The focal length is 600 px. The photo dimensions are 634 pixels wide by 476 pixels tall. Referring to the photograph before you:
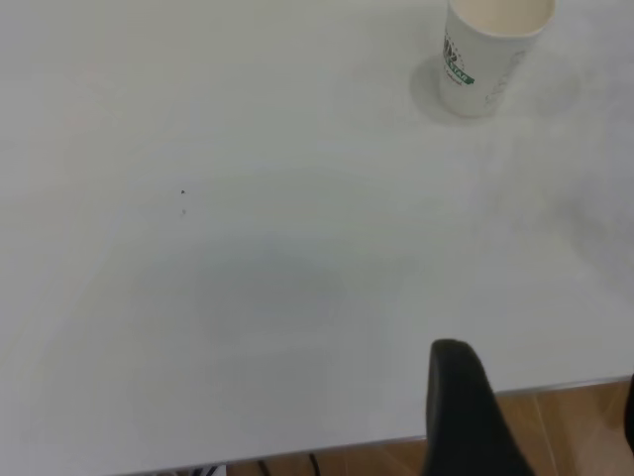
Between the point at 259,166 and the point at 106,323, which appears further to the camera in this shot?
the point at 259,166

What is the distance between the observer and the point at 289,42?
62.7 cm

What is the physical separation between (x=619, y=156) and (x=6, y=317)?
0.554m

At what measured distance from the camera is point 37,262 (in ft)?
1.700

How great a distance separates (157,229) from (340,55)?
25.8cm

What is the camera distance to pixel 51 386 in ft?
1.551

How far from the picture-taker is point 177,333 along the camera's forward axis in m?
0.491

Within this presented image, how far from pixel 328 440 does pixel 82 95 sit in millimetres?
401

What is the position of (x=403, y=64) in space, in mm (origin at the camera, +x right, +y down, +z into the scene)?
(81, -182, 615)

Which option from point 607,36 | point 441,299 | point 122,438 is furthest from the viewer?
point 607,36

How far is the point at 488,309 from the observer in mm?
501

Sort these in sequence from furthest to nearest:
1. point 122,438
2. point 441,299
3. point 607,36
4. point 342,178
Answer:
point 607,36, point 342,178, point 441,299, point 122,438

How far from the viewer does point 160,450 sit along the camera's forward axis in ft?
1.484

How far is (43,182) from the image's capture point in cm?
55.2

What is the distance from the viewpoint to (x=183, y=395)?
1.542 ft

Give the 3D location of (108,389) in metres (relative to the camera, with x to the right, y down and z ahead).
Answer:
(-0.166, 0.111, 0.472)

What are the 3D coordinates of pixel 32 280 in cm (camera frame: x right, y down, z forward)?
(-24.3, 2.9, 51.1)

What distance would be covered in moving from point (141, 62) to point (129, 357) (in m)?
0.303

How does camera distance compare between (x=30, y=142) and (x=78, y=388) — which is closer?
(x=78, y=388)

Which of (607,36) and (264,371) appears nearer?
(264,371)

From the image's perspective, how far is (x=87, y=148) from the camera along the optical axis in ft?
1.865

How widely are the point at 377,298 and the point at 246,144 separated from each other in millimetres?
195

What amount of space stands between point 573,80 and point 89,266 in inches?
19.20
